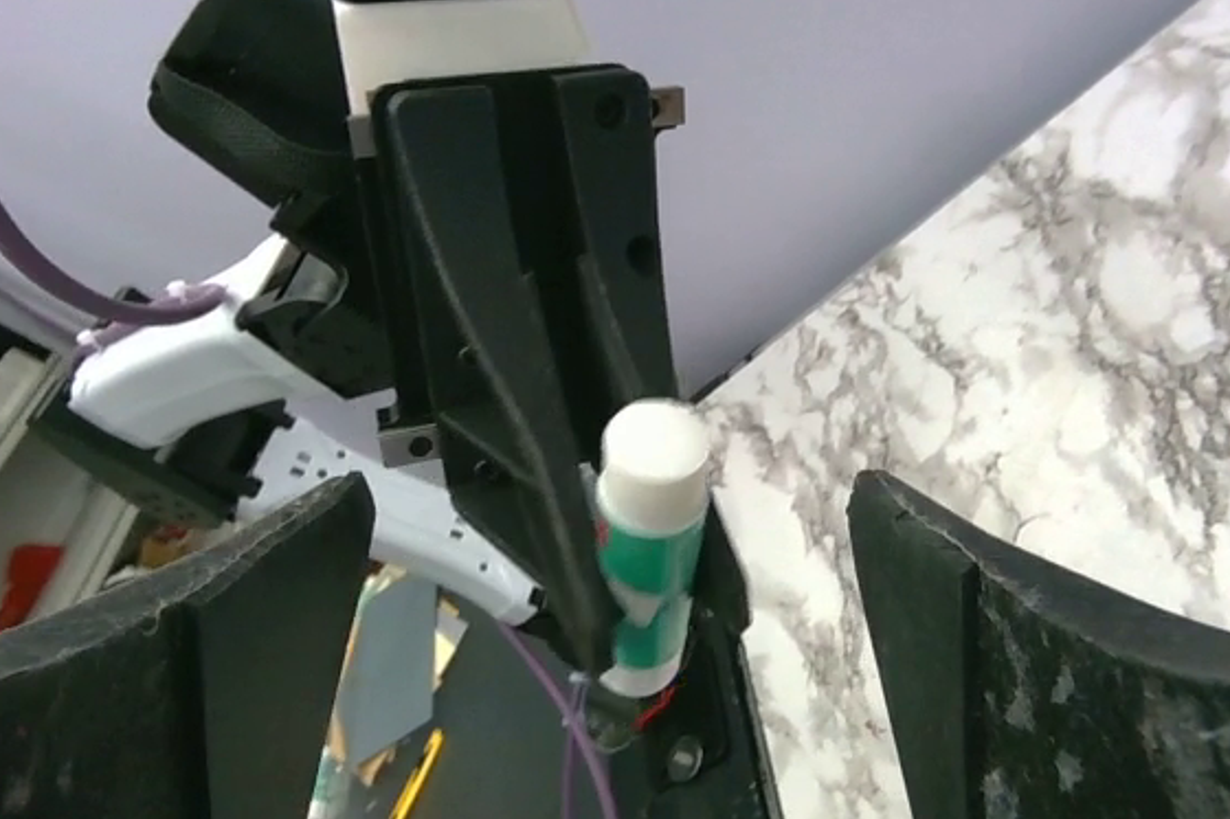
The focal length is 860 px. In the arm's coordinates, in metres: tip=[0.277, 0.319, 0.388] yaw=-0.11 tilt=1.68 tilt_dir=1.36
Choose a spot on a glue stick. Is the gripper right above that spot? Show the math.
Glue stick: pixel (651, 486)
Where the gripper would land: (624, 501)
Offset right in the picture: about 0.011 m
Offset up in the picture: about -0.005 m
Picture right, in the arm's axes = (cos(yaw), sin(yaw)) = (cos(-0.11), sin(-0.11)) = (0.994, -0.110)
Picture up, in the arm's axes = (-sin(yaw), cos(yaw)) = (0.110, 0.994)
Move = offset right * picture right + offset up * picture up = 0.011 * (0.994, -0.110) + (-0.005) * (0.110, 0.994) = (0.010, -0.006) m
New position = tip + move = (0.277, 0.319) + (0.010, -0.006) = (0.287, 0.313) m
Distance to move = sqrt(0.010^2 + (-0.006)^2) = 0.012 m
Lined up (within 0.02 m)? 0.012 < 0.02, so yes
